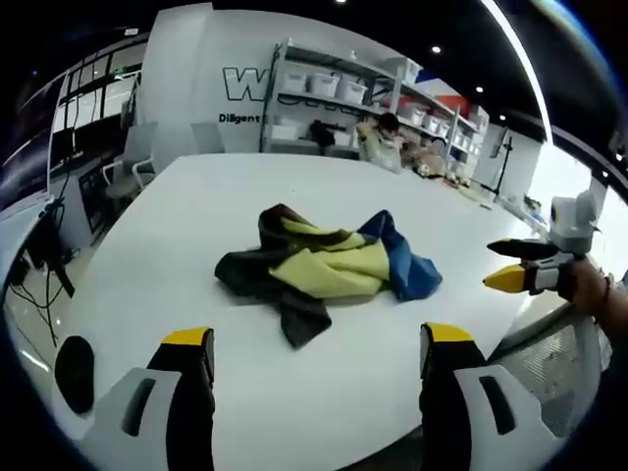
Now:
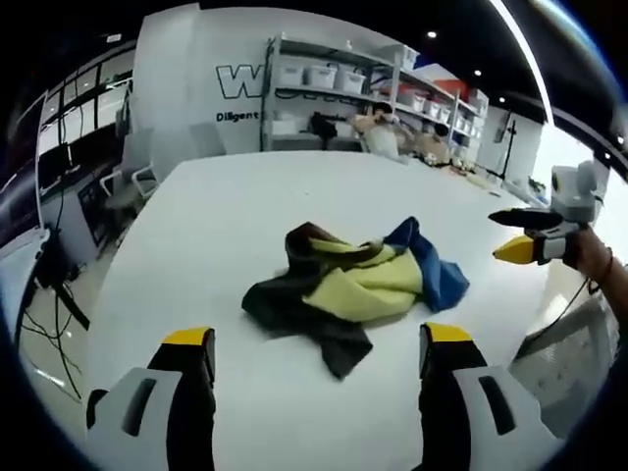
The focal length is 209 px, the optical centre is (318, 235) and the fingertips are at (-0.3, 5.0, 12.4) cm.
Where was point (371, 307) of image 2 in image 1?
[335, 286]
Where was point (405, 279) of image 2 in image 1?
[372, 264]
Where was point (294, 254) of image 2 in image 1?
[265, 230]
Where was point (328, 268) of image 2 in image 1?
[297, 247]
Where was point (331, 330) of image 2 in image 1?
[287, 297]
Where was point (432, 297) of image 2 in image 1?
[398, 285]
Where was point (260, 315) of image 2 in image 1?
[230, 282]
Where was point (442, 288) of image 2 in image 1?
[410, 279]
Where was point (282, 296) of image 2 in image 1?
[251, 267]
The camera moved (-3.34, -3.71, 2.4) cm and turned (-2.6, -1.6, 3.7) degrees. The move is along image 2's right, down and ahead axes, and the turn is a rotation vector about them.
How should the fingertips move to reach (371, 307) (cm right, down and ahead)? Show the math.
In image 1: (335, 286)
Lens distortion: too large to triangulate
Depth ~ 23.2 cm
Right of the camera ~ 6.2 cm
Down from the camera ~ 8.6 cm
Offset = (right, down, depth) - fingertips = (6.2, 8.6, 23.2) - (-0.3, 5.0, 12.4) = (6.5, 3.6, 10.8) cm
Between the fingers? no
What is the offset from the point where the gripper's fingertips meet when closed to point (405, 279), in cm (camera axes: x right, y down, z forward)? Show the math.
In image 1: (372, 264)
Lens distortion: too large to triangulate
Depth ~ 26.8 cm
Right of the camera ~ 12.1 cm
Down from the camera ~ 6.1 cm
Offset = (right, down, depth) - fingertips = (12.1, 6.1, 26.8) - (-0.3, 5.0, 12.4) = (12.4, 1.1, 14.4) cm
Between the fingers? no
